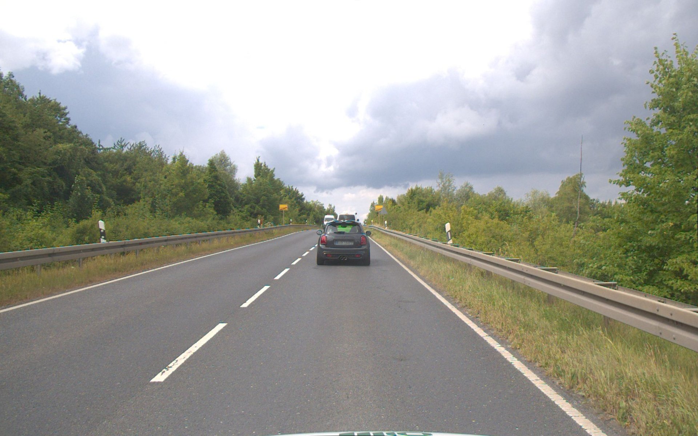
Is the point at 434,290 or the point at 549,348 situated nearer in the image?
the point at 549,348

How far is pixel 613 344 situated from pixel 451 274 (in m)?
7.56

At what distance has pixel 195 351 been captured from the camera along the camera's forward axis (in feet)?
22.0

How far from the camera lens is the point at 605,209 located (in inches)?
394

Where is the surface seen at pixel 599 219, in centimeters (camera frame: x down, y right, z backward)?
(9, 463, -1110)

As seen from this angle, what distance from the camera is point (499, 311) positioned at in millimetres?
8588

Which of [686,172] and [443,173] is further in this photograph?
[443,173]

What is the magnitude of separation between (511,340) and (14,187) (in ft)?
119

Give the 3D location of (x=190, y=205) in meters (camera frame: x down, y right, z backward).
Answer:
(-0.57, -10.55, -37.79)

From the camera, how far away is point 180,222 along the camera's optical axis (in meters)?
35.1

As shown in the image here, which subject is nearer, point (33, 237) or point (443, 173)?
point (33, 237)

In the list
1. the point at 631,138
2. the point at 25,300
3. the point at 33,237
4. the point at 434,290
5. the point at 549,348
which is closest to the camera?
the point at 549,348

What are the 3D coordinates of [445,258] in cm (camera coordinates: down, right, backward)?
(123, 263, -1700)

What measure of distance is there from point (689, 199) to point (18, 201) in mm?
34822

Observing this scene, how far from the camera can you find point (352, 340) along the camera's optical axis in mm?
7270

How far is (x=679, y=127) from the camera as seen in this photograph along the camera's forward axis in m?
9.52

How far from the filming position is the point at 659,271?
33.4ft

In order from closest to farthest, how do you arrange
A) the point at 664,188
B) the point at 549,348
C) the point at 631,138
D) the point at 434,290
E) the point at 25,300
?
1. the point at 549,348
2. the point at 664,188
3. the point at 25,300
4. the point at 631,138
5. the point at 434,290

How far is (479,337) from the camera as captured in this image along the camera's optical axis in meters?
7.52

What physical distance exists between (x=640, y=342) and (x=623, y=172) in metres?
5.42

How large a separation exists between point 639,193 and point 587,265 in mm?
1687

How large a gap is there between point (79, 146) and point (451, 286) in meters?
45.6

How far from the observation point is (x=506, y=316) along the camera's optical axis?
8327 mm
